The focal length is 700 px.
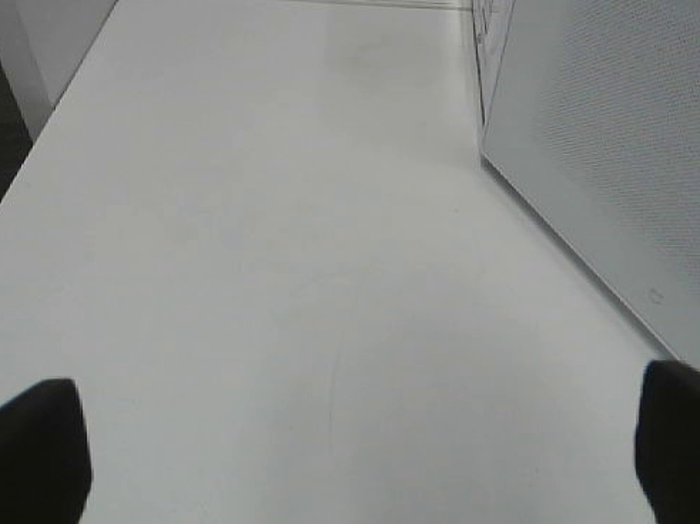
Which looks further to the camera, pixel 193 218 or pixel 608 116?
pixel 193 218

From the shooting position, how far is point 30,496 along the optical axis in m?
0.104

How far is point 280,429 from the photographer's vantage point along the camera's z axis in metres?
0.384

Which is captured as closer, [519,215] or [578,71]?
[578,71]

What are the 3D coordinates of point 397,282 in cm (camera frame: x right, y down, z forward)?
(3.0, 1.3, 44.9)

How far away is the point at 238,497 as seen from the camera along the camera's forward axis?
36.0 cm

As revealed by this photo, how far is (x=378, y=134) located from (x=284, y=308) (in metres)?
0.178

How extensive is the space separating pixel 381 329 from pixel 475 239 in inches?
3.89

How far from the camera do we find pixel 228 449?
37.6 cm

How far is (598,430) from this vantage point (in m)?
0.386

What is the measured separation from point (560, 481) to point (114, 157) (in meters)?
0.375

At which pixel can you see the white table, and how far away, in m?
(258, 278), 0.450 m

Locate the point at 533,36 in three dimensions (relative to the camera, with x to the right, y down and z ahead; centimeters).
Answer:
(11.4, -14.0, 43.1)

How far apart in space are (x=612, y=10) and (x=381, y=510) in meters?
0.284

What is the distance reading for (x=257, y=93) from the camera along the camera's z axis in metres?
0.576

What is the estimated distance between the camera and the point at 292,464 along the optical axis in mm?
371

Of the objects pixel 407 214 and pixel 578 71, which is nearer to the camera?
pixel 578 71

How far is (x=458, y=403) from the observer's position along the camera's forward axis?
0.395 m
